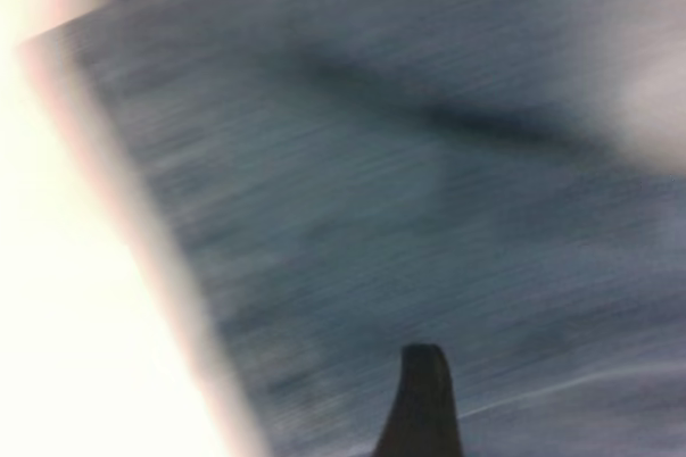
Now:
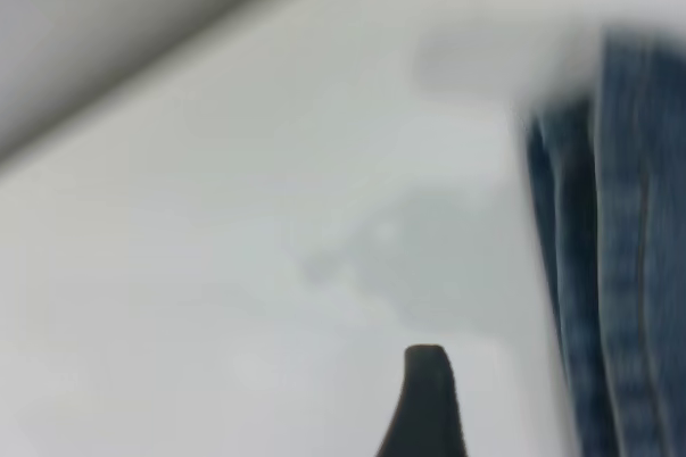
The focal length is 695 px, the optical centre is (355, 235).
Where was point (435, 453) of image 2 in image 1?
on the gripper
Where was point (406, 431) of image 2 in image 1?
on the gripper
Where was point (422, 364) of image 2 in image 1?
on the gripper
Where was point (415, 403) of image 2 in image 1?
on the gripper
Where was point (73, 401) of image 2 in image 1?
out of view
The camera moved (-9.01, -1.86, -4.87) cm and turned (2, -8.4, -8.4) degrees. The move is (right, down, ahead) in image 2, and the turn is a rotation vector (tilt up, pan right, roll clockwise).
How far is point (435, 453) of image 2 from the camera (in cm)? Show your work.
Match in image 1: it moves with the camera, so can't triangulate
Depth by eye ~ 9.1 cm
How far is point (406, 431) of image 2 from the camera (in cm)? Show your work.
Match in image 1: it moves with the camera, so can't triangulate
Depth by eye ~ 9.6 cm
